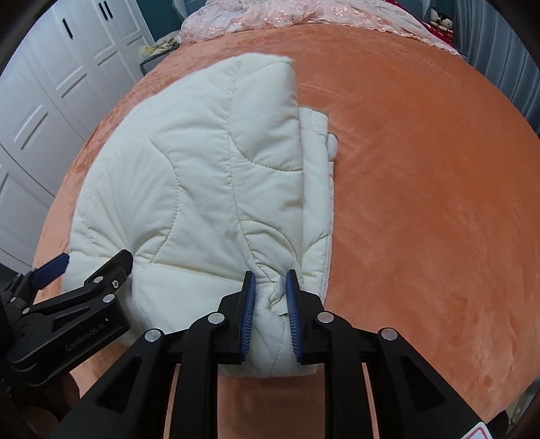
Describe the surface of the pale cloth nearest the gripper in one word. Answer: wrinkled
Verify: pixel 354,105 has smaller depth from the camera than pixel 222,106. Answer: No
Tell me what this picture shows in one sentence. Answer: A black gripper reaches toward a bunched-up white cloth lying on an orange-brown surface, with white panelled doors in the background.
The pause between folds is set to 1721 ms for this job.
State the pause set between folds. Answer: The pause between folds is 1721 ms.
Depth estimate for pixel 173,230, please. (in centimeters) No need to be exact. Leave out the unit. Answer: 13
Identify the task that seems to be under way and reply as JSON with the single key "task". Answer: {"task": "folding a piece of fabric"}
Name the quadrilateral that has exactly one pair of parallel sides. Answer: A trapezoid (trapezium in British English)
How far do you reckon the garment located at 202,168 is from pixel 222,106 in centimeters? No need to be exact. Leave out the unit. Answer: 5
